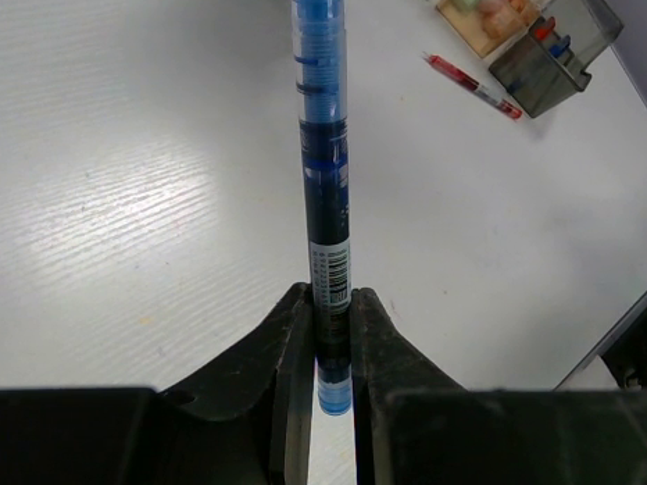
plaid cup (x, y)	Plaid cup not found.
distance camera to the spot at (175, 209)	0.35 m.
blue pen position in the image	(321, 174)
